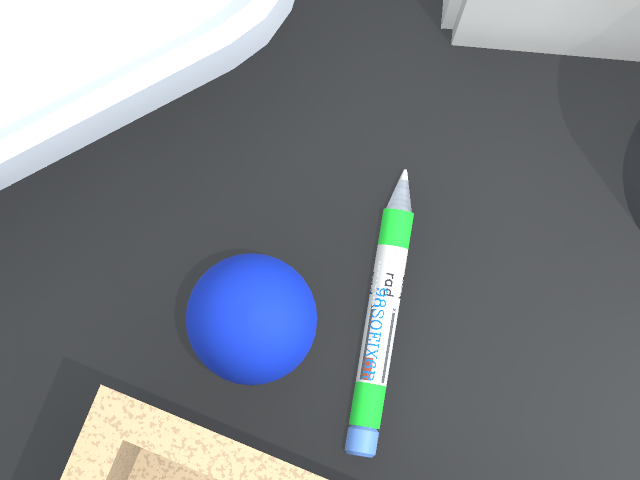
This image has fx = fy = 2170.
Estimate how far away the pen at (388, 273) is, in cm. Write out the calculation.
Physical size ≈ 8.5 cm
Endpoints: (359, 455), (405, 170)
Size in pixels = √((405 − 359)² + (455 − 170)²) = 289 px
Depth = focal length × physical size ÷ size in pixels = 2170 × 8.5 ÷ 289 = 63.8 cm
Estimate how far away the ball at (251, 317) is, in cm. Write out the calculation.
Physical size ≈ 3.7 cm
Endpoints: (205, 365), (297, 272)
Size in pixels = √((297 − 205)² + (365 − 272)²) = 131 px
Depth = focal length × physical size ÷ size in pixels = 2170 × 3.7 ÷ 131 = 61.3 cm
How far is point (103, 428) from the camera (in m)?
0.561
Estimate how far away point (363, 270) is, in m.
0.643
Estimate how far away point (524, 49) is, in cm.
64.8
